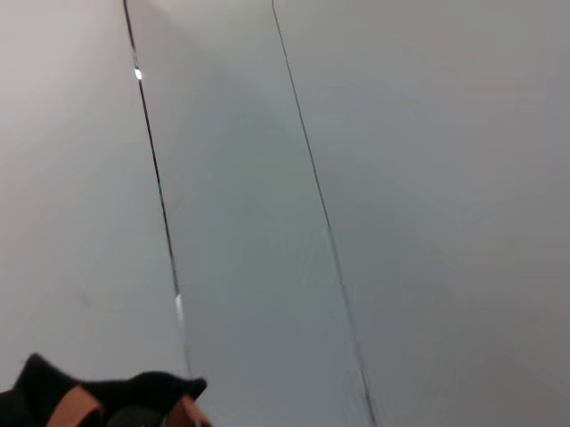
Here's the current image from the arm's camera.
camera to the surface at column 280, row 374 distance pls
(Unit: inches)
28.2 in
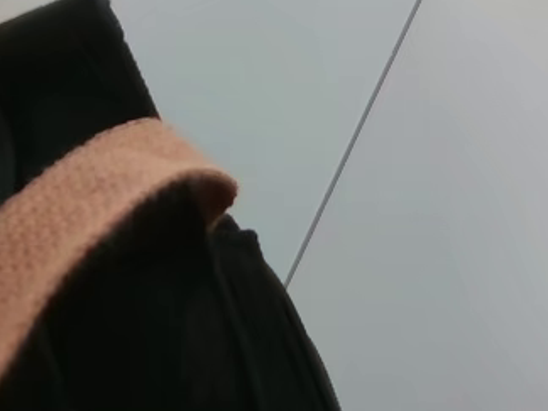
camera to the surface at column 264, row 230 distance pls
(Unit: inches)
24.1 in
